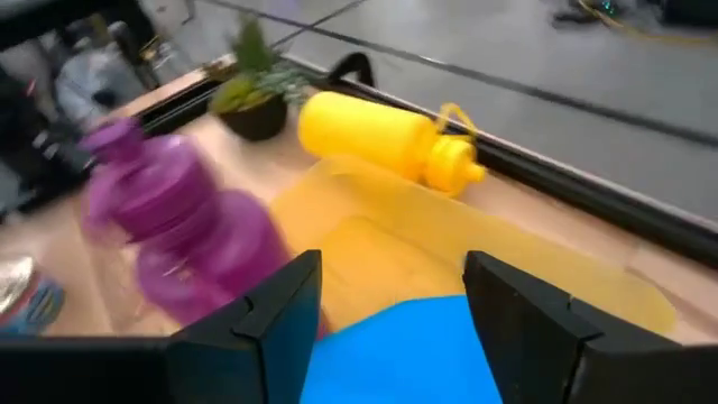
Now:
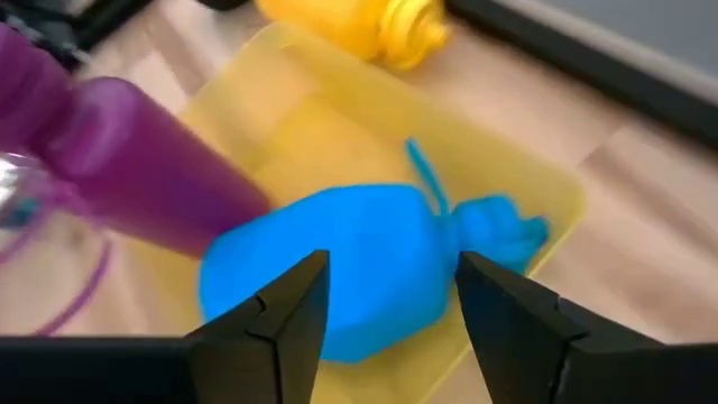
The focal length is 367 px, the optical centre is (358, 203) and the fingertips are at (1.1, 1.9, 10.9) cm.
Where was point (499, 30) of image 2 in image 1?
[519, 174]
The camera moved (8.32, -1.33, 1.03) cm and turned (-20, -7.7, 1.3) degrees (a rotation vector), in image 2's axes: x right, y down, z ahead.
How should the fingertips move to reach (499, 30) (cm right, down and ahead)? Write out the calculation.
Same point in image 1: (519, 174)
Lens distortion: small
With the camera's turn undone = (519, 174) rotated by (20, 7.7, -1.3) degrees = (601, 22)
Parallax in x = 601 - 499 = 102 px
Pixels from centre = 601 - 358 = 243 px
Depth = (focal length × move right - pixels from centre × move ahead) / parallax = (367 × 8.32 - 243 × 1.03) / 102 = (3053.44 - 250.29) / 102 = 2803.15 / 102 = 27.5 cm
Right of the camera ≈ 10.7 cm
Down from the camera ≈ -13.1 cm
From the fingertips = (right, down, depth) - fingertips = (10.7, -13.1, 27.5) - (1.1, 1.9, 10.9) = (9.6, -15.0, 16.6) cm
Is that point where the fingertips would close? no
